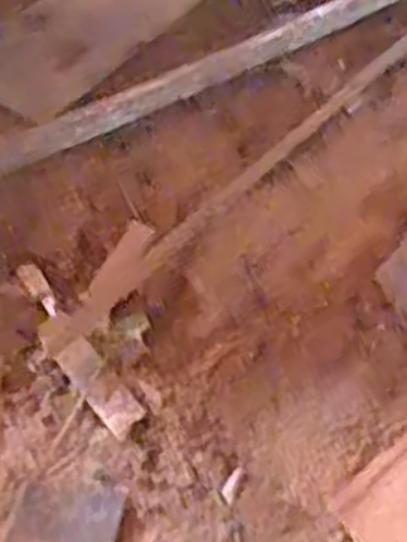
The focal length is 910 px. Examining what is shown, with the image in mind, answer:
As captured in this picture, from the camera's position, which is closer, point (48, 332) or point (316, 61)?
point (48, 332)

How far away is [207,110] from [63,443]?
318mm

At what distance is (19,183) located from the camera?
2.522 ft

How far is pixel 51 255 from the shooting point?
74.7cm

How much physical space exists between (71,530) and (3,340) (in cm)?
15.8

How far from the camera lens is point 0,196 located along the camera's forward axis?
76.5 centimetres

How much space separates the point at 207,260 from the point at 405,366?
6.91 inches

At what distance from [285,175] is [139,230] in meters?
0.132

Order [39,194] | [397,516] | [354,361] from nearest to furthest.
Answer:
1. [397,516]
2. [354,361]
3. [39,194]

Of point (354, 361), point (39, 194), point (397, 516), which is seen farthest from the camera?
point (39, 194)

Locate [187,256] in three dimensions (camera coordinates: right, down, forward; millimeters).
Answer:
(-13, -12, 736)

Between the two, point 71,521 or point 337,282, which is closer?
point 71,521

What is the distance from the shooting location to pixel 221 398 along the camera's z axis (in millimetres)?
673

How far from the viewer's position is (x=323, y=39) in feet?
2.790

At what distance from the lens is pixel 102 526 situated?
2.024ft

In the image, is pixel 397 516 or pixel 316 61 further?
pixel 316 61

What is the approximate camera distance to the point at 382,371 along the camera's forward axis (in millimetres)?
674

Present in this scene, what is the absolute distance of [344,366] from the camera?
0.677 metres

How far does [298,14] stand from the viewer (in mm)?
865

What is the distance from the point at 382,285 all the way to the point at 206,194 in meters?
0.166

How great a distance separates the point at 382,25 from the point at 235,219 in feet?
0.911

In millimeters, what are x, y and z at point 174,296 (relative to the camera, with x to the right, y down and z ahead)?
(-22, 19, 722)

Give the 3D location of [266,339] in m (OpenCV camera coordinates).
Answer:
(0.048, 0.051, 0.695)
